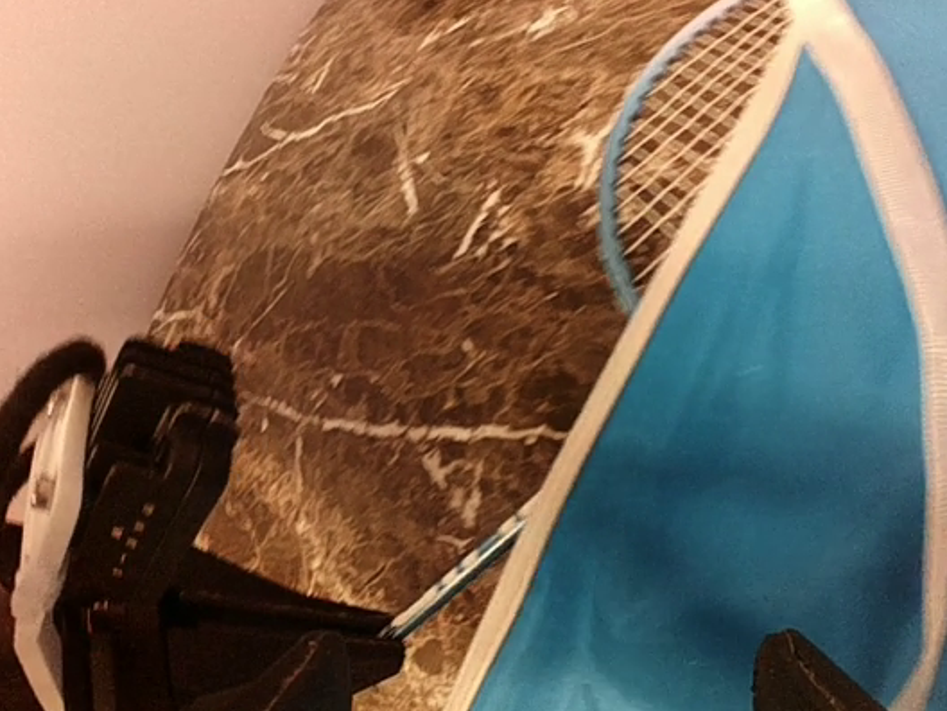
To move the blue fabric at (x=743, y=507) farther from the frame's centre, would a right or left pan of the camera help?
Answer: left
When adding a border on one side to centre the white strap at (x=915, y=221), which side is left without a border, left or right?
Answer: left
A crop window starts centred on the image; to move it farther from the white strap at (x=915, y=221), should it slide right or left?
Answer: left
